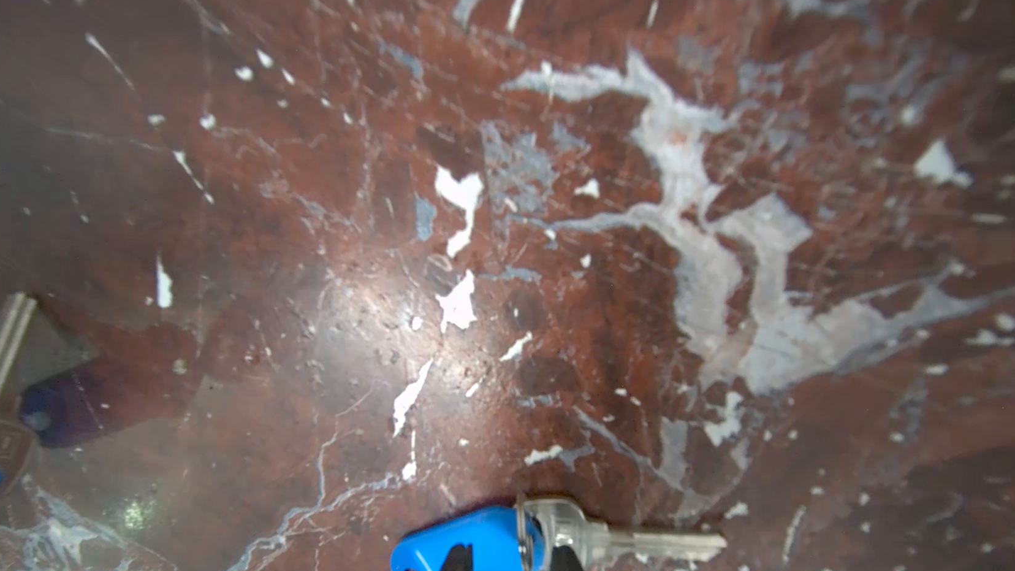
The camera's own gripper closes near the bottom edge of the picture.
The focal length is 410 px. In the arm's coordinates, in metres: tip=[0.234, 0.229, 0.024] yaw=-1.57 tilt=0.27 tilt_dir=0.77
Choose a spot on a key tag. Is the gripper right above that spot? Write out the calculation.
Key tag: at (498, 530)
Spot straight below the gripper: (520, 519)
Gap right in the image ≈ -0.006 m
Gap up in the image ≈ -0.003 m
Image right, in the arm's axes = (cos(yaw), sin(yaw)) = (cos(-1.57), sin(-1.57)) = (0.001, -1.000)
Image up, in the arm's axes = (-sin(yaw), cos(yaw)) = (1.000, 0.001)
Move = gap right × image right + gap up × image up = -0.006 × (0.001, -1.000) + (-0.003) × (1.000, 0.001) = (-0.003, 0.006) m
New position = tip + move = (0.234, 0.229) + (-0.003, 0.006) = (0.231, 0.235) m
Distance to move = √((-0.003)² + 0.006²) = 0.007 m
Lined up (within 0.02 m)? 0.007 < 0.02, so yes
